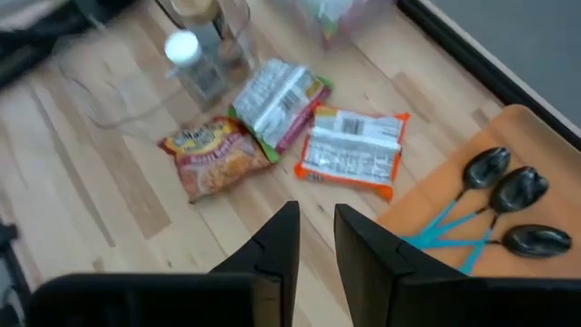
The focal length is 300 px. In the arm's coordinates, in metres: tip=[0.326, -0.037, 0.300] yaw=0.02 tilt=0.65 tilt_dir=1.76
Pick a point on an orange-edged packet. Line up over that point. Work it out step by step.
Orange-edged packet: at (350, 151)
Spot straight below the gripper: (328, 240)
Error right in the picture ≈ 0.035 m
Error up in the picture ≈ 0.119 m
Picture right, in the arm's axes = (cos(yaw), sin(yaw)) = (cos(0.02), sin(0.02)) = (1.000, 0.020)
Picture up, in the arm's axes = (-sin(yaw), cos(yaw)) = (-0.020, 1.000)
Move = error right × picture right + error up × picture up = 0.035 × (1.000, 0.020) + 0.119 × (-0.020, 1.000) = (0.033, 0.120) m
New position = tip + move = (0.326, -0.037) + (0.033, 0.120) = (0.359, 0.083) m
Length of the move = √(0.033² + 0.120²) = 0.124 m
Lined up before moving (within 0.02 m)? 0.124 ≥ 0.02, so no
